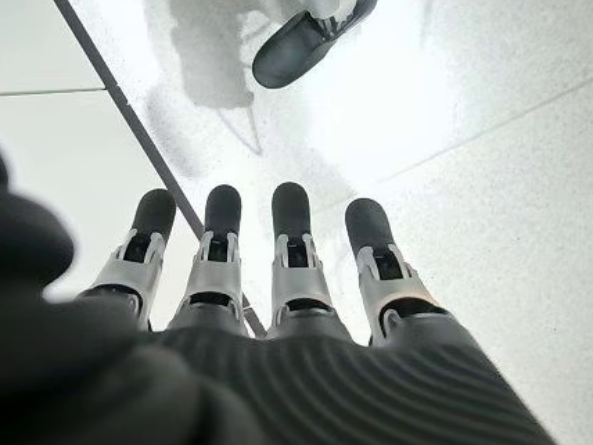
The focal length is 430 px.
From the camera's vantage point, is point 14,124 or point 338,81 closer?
point 14,124

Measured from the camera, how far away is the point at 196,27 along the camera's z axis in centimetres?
55.4

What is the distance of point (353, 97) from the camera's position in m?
0.580

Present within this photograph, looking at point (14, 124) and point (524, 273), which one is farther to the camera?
point (524, 273)

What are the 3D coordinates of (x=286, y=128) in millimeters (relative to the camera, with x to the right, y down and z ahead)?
(-14, -131, 591)

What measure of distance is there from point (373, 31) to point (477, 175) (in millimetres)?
228

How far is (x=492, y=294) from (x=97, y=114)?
0.554 m

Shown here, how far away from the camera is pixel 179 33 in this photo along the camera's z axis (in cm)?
55.6

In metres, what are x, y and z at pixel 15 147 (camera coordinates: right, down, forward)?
(-0.217, -0.057, 0.308)

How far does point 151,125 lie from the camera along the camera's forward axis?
0.586 m

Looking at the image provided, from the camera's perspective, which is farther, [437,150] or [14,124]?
[437,150]

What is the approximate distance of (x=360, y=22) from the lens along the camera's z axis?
552 mm

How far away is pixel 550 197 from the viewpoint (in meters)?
0.614

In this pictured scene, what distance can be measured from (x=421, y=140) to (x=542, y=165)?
0.472 feet

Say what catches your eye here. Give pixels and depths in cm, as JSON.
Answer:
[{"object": "floor", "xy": [534, 93], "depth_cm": 57.9}]

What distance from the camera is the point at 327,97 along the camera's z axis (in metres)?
0.580

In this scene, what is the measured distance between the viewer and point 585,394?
677 mm

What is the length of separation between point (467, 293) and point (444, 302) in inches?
1.26
